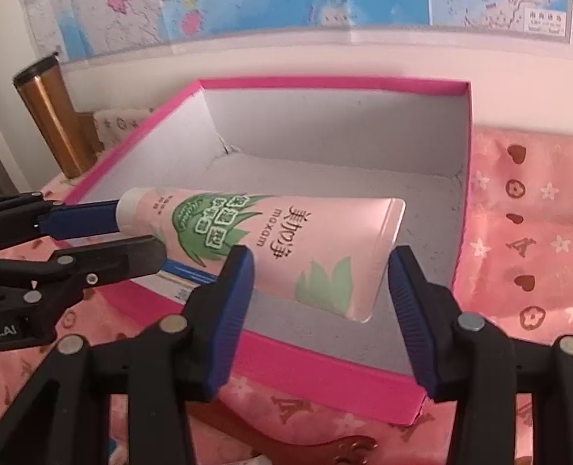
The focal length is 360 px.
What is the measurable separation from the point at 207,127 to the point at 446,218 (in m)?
0.28

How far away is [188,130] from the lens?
377 millimetres

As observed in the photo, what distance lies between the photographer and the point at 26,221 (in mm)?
161

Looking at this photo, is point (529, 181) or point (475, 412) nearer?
point (475, 412)

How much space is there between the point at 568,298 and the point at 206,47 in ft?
1.48

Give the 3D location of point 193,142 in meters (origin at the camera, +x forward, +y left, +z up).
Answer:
(0.389, 0.108, 0.100)

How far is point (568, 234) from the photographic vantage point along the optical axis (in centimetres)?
24.6

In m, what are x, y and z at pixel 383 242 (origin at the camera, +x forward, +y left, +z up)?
(0.122, -0.034, -0.004)

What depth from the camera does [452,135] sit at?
28.2cm

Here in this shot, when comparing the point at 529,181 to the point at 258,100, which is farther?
the point at 258,100

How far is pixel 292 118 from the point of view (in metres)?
0.35

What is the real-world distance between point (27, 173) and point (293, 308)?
1.41 meters

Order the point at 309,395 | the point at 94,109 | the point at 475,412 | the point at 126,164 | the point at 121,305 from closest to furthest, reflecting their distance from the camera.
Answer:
the point at 475,412 → the point at 309,395 → the point at 121,305 → the point at 126,164 → the point at 94,109

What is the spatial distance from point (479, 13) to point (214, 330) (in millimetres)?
305

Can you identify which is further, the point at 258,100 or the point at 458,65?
the point at 258,100

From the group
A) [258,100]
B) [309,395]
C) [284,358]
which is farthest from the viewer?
[258,100]

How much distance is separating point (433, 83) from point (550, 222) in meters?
0.17

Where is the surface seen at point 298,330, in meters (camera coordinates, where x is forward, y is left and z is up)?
(0.257, -0.008, -0.073)

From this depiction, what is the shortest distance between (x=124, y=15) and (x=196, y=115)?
210 mm

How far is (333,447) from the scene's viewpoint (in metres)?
0.19

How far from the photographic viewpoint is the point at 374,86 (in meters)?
0.28

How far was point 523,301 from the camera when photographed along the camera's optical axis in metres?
0.22

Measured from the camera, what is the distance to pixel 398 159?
1.088 feet
